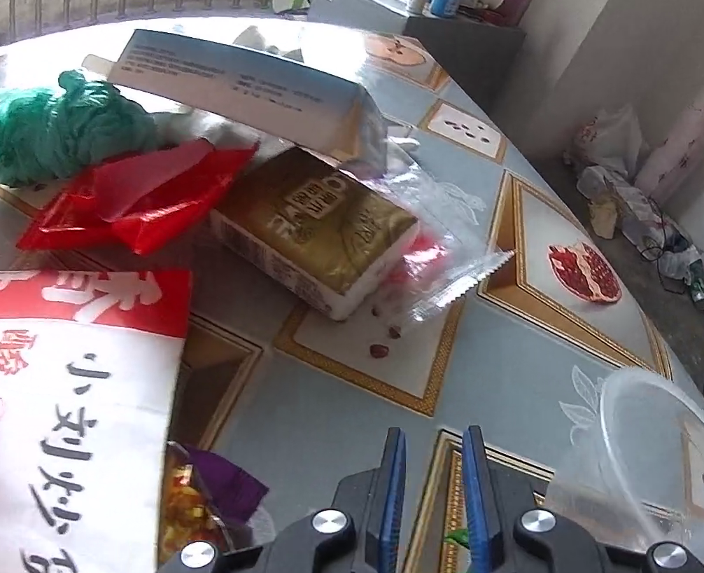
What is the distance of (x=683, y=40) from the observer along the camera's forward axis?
107.3cm

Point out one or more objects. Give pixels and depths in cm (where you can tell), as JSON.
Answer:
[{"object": "gold tissue pack", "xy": [327, 239], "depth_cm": 16.4}, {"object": "purple wrapper", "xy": [224, 484], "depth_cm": 12.2}, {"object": "green plastic bag", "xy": [50, 129]}, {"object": "container", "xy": [677, 484], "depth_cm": 15.2}, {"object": "large red-and-white snack bag", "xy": [28, 422]}, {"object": "clear plastic bag", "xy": [433, 268]}]

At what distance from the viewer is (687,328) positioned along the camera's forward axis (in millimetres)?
998

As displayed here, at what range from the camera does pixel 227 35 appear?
34.9 cm

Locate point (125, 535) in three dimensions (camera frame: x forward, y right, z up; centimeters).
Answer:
(8.8, -6.4, -6.1)

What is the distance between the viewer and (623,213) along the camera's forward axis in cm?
117.5

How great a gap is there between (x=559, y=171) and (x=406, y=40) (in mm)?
1143

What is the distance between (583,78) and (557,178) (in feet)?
1.20

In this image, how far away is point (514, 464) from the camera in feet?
0.49

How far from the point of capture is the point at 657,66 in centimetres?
116.3

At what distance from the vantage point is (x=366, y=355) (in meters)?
0.17

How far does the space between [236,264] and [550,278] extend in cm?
16.7

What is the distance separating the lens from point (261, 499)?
125mm

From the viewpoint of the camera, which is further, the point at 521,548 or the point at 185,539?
the point at 185,539

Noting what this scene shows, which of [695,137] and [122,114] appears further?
[695,137]

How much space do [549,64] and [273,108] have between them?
1332 millimetres

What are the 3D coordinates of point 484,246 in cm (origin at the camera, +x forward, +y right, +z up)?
(22.5, 7.1, 2.2)

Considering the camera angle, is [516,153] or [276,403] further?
[516,153]
